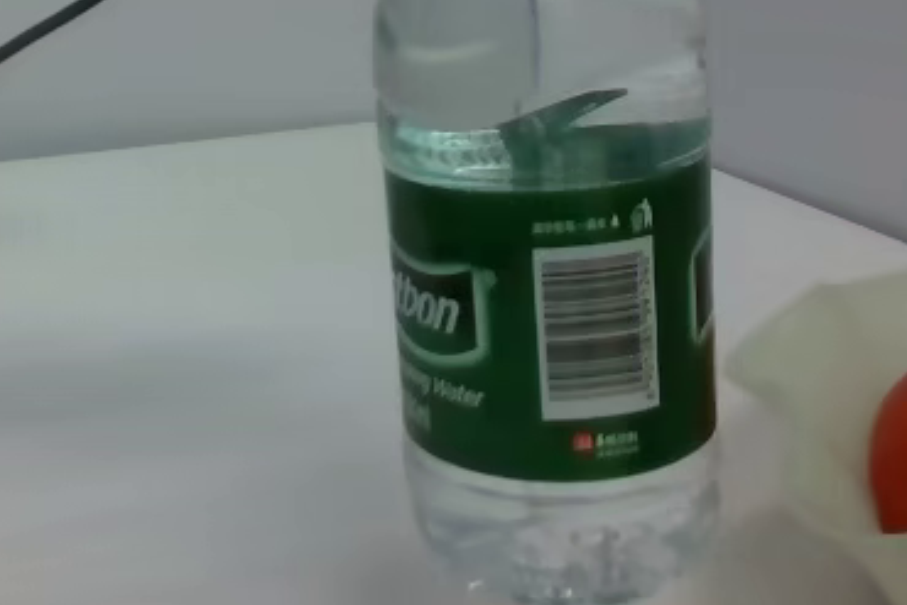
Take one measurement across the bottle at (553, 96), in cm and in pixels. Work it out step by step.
Real size ≈ 5.4 cm
Edge pixels: (380, 108), (703, 87)
Apparent size = √((703 − 380)² + (108 − 87)²) = 324 px
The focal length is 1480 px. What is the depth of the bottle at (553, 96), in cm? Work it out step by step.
Depth = focal length × real size ÷ apparent size = 1480 × 5.4 ÷ 324 = 24.7 cm
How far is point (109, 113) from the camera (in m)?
0.79
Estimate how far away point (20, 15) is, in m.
0.76
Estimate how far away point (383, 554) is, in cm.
38.1
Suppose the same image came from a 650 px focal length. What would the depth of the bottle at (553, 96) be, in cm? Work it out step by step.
Depth = focal length × real size ÷ apparent size = 650 × 5.4 ÷ 324 = 10.8 cm
